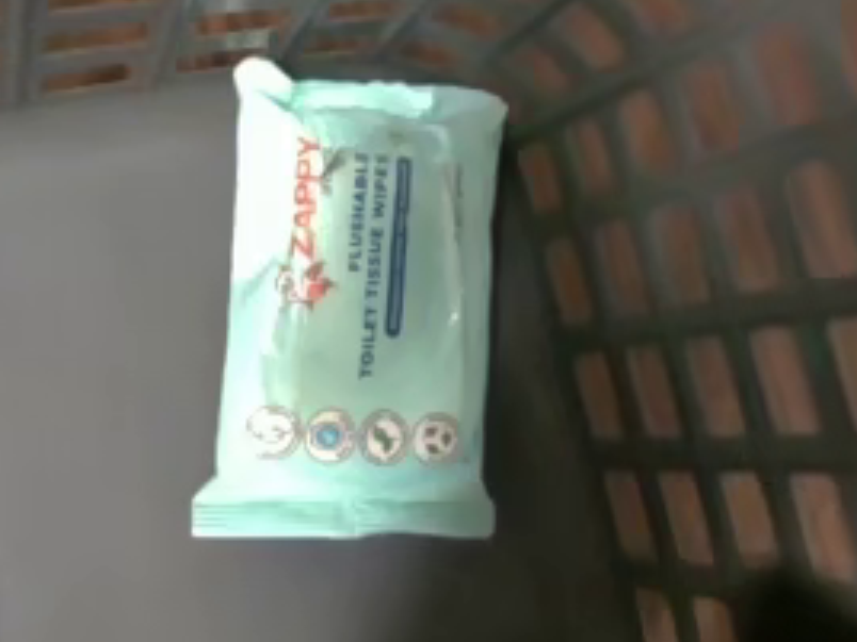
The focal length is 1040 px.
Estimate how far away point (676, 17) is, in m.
0.247
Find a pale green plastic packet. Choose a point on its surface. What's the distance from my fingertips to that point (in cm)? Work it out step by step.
Where the fingertips would meet: at (327, 607), depth ≈ 9.5 cm
Pale green plastic packet: at (369, 158), depth ≈ 29.1 cm
Forward = object depth - fingertip depth = 29.1 - 9.5 = 19.6 cm
Right of the fingertips ≈ 1.0 cm
Down from the fingertips ≈ -5.7 cm
Distance = sqrt(forward^2 + right^2 + down^2) = sqrt(19.6^2 + 1.0^2 + (-5.7)^2) = 20.4 cm
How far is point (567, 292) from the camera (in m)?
0.311
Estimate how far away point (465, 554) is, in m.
0.304
